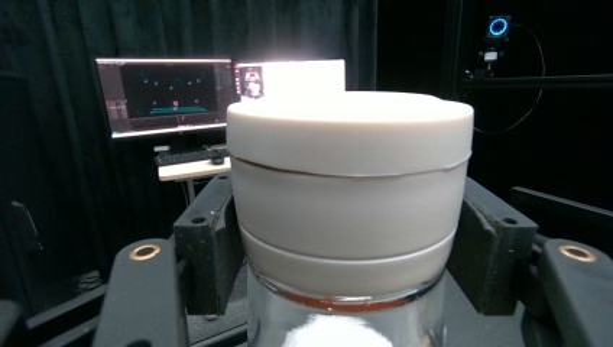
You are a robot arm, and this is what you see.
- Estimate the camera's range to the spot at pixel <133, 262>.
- 0.065 m
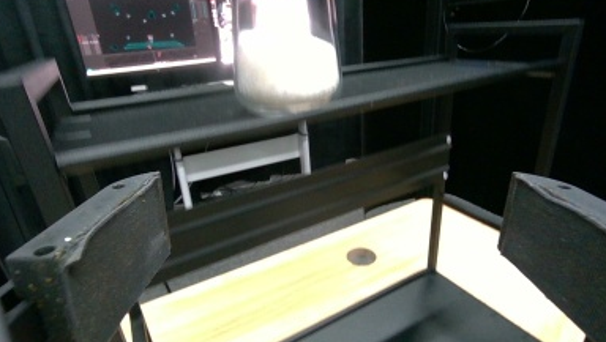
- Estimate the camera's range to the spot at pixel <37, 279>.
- 0.055 m
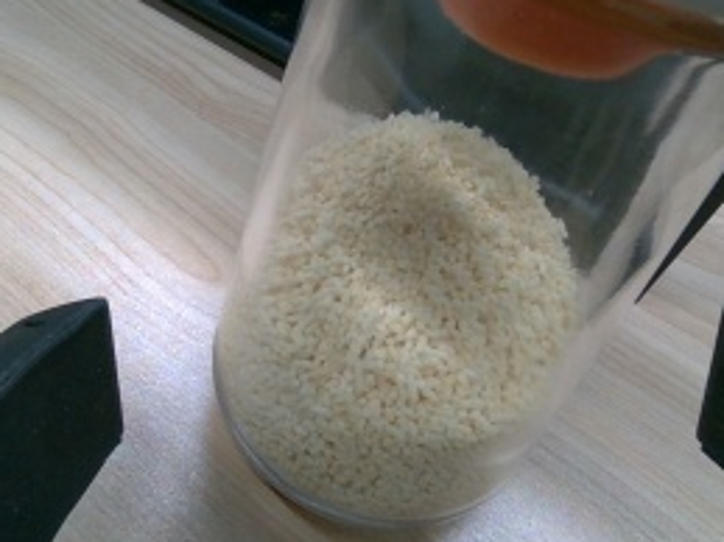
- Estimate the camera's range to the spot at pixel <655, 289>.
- 0.120 m
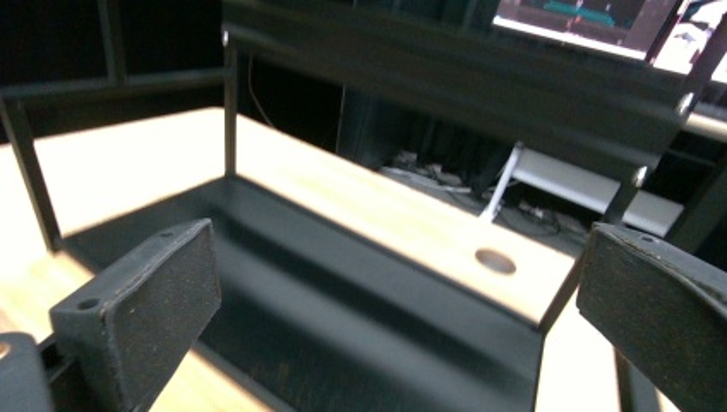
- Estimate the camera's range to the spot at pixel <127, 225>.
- 0.317 m
